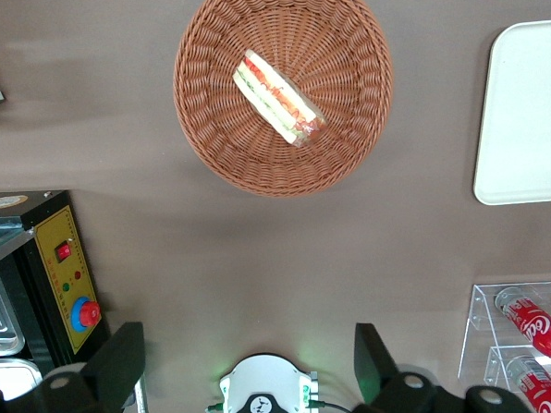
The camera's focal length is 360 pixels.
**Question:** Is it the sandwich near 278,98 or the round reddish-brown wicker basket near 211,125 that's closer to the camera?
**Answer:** The sandwich.

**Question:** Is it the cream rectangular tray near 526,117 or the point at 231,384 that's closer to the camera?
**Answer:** The cream rectangular tray near 526,117.

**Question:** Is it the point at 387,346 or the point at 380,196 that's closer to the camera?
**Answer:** The point at 380,196.

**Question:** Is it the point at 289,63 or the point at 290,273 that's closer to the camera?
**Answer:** The point at 289,63.

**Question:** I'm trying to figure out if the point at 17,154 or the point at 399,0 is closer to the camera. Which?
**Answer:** The point at 399,0.

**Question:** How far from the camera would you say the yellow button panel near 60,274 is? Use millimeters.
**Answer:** 557 mm.

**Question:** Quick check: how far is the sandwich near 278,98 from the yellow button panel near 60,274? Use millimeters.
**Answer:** 430 mm.

